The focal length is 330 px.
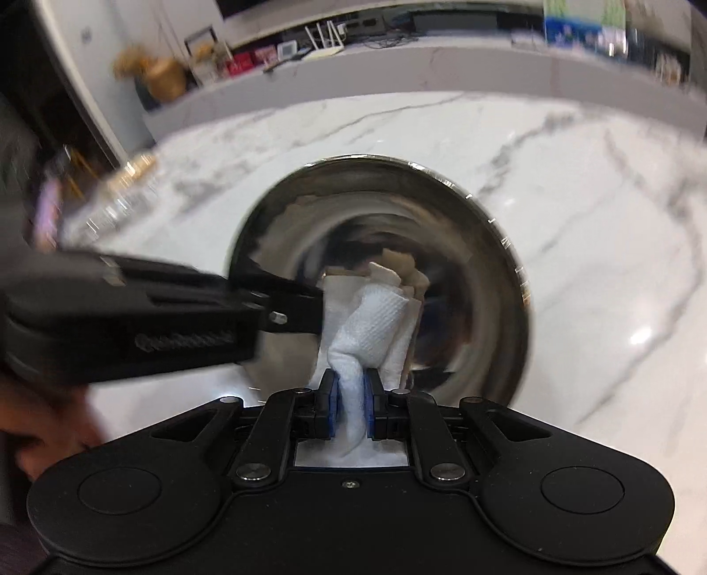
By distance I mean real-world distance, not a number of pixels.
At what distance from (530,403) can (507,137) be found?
28.1 centimetres

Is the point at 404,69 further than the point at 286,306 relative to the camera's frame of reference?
Yes

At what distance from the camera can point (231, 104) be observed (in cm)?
153.1

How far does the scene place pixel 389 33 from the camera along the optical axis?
3.895 feet

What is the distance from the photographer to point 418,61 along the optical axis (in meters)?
1.06

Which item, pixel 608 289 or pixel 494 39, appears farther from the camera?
pixel 494 39

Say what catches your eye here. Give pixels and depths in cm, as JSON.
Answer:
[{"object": "twisted white paper towel", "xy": [376, 314], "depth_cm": 13.4}]

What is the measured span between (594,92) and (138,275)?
57.00 inches

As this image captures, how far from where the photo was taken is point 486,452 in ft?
0.21

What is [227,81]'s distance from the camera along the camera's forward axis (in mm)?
1484

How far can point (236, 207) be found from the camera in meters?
0.33

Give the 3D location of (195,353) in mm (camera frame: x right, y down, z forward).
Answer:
(-44, 16, 86)

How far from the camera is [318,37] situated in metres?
1.25

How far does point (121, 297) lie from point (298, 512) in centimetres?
7.1

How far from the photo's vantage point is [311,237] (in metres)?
0.13

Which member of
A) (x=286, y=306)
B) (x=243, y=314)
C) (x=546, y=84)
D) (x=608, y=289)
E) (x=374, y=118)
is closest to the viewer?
(x=243, y=314)

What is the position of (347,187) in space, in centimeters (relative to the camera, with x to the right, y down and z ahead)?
(-0.2, -3.9, 11.3)

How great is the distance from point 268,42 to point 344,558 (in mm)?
2045
